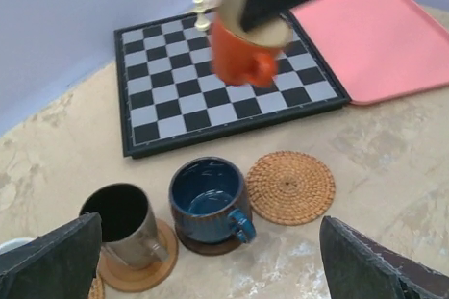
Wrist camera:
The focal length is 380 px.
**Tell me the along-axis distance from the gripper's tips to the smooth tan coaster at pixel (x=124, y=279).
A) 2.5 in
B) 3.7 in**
B

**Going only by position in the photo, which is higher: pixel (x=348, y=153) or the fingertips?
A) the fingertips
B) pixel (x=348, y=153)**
B

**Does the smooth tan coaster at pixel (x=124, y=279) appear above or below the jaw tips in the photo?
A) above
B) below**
B

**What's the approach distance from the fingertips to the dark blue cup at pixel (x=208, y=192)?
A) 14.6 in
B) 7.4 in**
B

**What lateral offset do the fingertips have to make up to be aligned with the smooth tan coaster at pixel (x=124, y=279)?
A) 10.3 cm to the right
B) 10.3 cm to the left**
B

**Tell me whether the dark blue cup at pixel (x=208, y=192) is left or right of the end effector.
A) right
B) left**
B

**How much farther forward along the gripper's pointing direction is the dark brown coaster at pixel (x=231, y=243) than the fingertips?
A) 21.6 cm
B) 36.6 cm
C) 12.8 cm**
C

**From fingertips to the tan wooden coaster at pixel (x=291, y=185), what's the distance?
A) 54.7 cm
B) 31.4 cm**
B

